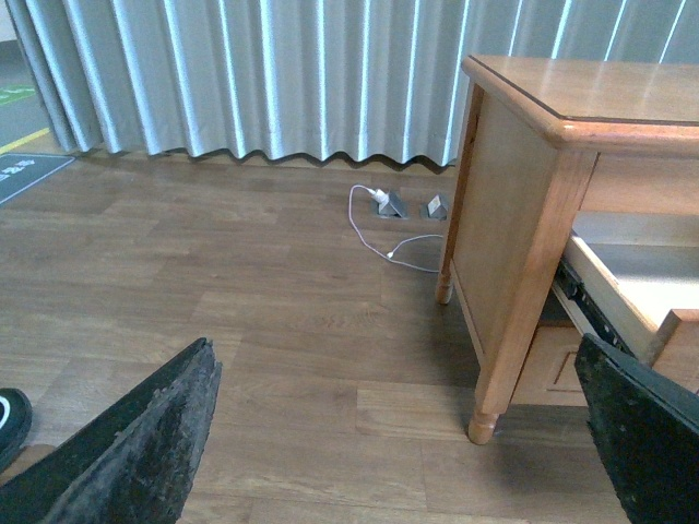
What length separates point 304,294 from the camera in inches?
40.03

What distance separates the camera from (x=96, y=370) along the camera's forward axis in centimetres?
80.9

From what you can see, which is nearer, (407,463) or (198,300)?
(407,463)

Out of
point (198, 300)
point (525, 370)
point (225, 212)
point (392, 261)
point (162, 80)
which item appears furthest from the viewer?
point (162, 80)

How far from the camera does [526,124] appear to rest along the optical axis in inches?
17.31

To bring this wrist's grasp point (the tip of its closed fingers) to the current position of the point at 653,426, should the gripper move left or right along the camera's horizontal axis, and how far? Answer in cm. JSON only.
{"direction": "right", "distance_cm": 4.4}

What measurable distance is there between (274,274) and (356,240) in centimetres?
27.1

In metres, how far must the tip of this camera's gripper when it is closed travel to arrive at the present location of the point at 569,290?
0.416

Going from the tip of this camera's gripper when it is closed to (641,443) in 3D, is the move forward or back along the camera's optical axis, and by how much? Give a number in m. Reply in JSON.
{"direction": "back", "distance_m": 0.024}

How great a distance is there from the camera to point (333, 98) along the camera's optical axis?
1.557 meters

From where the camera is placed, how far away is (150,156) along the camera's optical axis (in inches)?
67.50

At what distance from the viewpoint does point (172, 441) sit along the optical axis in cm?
8.0

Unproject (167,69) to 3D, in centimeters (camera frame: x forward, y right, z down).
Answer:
(150.7, -63.1, -69.4)

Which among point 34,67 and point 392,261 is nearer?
point 392,261

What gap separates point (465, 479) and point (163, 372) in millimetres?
666

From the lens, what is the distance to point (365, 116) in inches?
61.76

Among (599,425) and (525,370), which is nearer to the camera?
(599,425)

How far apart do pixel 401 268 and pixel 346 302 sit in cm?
20.4

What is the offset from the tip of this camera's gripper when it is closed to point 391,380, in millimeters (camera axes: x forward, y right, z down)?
(705, 70, 186)

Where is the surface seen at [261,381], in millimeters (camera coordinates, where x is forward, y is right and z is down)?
(798, -160, 207)

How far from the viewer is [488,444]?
69.2 centimetres

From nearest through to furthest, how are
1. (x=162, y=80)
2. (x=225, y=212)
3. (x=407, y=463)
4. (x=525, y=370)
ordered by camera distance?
(x=525, y=370), (x=407, y=463), (x=225, y=212), (x=162, y=80)

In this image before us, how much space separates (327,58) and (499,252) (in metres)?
1.154

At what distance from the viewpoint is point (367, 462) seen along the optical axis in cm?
66.4

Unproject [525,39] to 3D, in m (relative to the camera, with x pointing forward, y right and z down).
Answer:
(1.446, 0.592, -0.766)

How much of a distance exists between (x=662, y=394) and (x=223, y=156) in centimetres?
180.8

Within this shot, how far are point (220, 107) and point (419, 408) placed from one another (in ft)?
4.323
